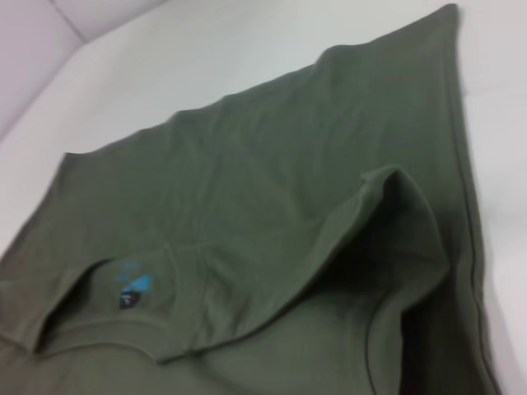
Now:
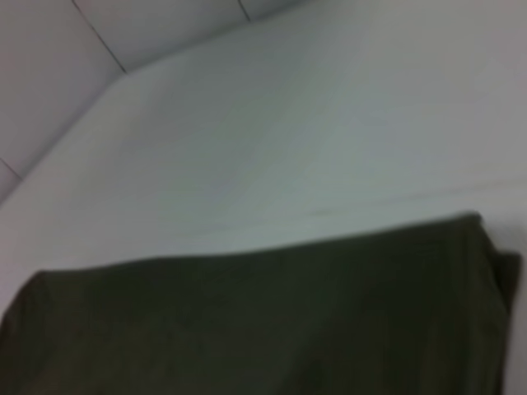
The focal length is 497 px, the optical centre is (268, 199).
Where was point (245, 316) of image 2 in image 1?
[213, 244]
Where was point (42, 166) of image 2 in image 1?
[13, 141]
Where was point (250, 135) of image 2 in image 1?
[217, 87]
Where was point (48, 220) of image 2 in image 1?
[20, 188]
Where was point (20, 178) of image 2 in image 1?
out of view
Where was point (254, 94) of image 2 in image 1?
[221, 50]
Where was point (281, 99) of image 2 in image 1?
[246, 52]
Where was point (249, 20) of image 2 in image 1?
out of view
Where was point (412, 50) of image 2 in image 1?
out of view
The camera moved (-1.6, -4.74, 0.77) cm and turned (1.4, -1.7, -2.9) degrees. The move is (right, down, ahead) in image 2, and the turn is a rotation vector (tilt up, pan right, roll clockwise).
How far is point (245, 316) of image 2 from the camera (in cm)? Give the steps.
Match in image 1: (213, 244)
Lens distortion: small
With the camera's turn undone = (213, 244) rotated by (-1.4, 1.7, 2.9) degrees = (225, 254)
Disparity in y = 254 - 316 = -62 px
Pixels from centre = 254 - 199 = 55 px
Depth = (focal length * move down - pixels from centre * move ahead) / disparity = (497 * (-4.74) - 55 * 0.77) / (-62) = (-2355.78 - 42.35) / (-62) = -2398.13 / (-62) = 38.7 cm
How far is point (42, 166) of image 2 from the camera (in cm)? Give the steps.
Match in image 1: (13, 141)
Lens distortion: small
With the camera's turn undone = (13, 141) rotated by (-1.4, 1.7, 2.9) degrees = (35, 142)
Disparity in y = 142 - 166 = -24 px
Pixels from centre = 142 - 199 = -57 px
Depth = (focal length * move down - pixels from centre * move ahead) / disparity = (497 * (-4.74) - (-57) * 0.77) / (-24) = (-2355.78 - (-43.89)) / (-24) = -2311.89 / (-24) = 96.3 cm
